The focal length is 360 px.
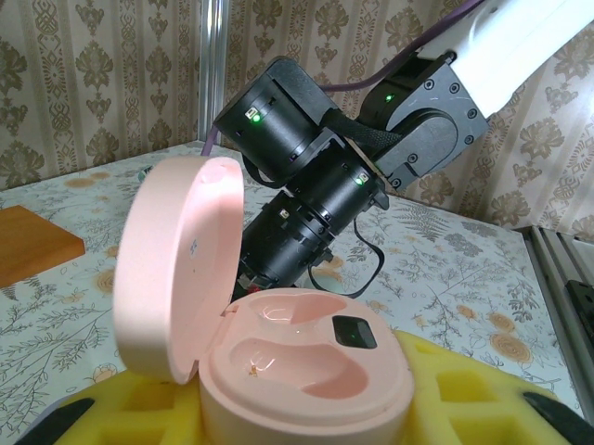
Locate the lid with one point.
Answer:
[176, 278]

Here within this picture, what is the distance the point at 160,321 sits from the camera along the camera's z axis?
4.9cm

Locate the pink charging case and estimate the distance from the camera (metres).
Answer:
(306,366), 0.068 metres

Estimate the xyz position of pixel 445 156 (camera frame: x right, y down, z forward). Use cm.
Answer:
(9.5, -4.4, 23.5)

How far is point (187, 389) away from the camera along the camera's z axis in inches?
2.50

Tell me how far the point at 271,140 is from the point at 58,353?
231mm

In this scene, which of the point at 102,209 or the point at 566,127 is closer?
the point at 102,209

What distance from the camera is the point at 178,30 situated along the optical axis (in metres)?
0.713

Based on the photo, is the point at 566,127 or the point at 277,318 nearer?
the point at 277,318

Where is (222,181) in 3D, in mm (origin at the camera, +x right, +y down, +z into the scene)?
(-19, -10, 86)

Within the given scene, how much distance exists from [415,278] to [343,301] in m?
0.384

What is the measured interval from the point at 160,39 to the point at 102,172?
0.937ft

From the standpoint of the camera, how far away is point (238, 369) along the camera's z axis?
0.201ft

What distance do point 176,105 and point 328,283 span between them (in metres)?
0.567

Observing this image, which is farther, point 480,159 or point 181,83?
point 181,83

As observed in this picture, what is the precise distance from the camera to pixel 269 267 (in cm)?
25.5

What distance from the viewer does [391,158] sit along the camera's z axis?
232mm

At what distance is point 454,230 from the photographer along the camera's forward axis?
0.607 m

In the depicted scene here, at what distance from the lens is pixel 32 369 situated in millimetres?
261
